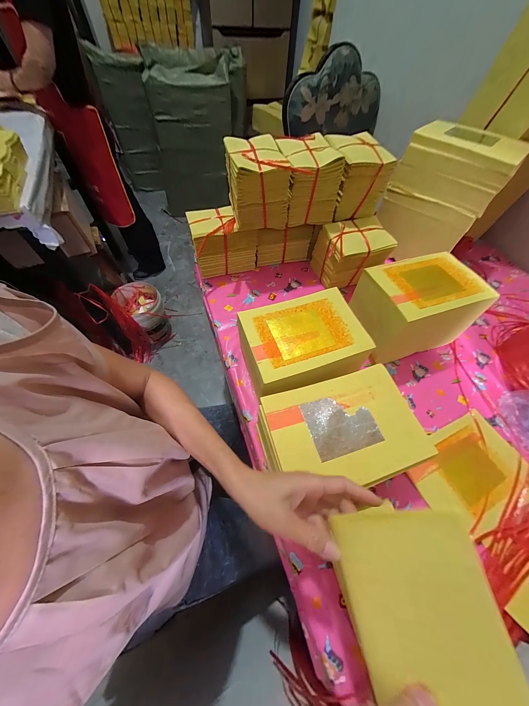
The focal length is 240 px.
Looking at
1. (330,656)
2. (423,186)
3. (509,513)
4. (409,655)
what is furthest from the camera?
(423,186)

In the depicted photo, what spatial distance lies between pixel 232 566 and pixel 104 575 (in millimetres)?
412

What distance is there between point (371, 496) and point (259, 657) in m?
0.58

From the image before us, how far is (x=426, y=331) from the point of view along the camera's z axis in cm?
48.2

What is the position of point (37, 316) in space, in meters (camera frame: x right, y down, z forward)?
(-0.202, -0.032, 0.211)

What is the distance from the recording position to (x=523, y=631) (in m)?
0.33

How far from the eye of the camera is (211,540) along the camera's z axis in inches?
19.67

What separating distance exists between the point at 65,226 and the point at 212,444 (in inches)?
46.78

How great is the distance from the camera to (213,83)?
1.54 meters

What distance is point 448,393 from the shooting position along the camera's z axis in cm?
53.8

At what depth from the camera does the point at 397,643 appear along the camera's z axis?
21.3cm

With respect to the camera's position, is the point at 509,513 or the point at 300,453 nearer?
the point at 300,453

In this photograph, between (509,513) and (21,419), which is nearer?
(21,419)

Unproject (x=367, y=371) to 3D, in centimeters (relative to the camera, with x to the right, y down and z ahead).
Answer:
(18.3, 3.4, 41.9)

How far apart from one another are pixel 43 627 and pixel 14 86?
1825 mm

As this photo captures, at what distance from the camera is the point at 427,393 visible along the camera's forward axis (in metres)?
0.54

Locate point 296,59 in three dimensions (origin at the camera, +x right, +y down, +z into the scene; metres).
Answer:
(0.220, -1.995, 1.607)

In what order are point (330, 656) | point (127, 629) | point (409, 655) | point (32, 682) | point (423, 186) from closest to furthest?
point (32, 682) < point (409, 655) < point (127, 629) < point (330, 656) < point (423, 186)

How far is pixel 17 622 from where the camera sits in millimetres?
140

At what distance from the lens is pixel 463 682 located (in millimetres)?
189

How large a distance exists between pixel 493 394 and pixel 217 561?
0.70 m

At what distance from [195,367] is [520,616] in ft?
4.29
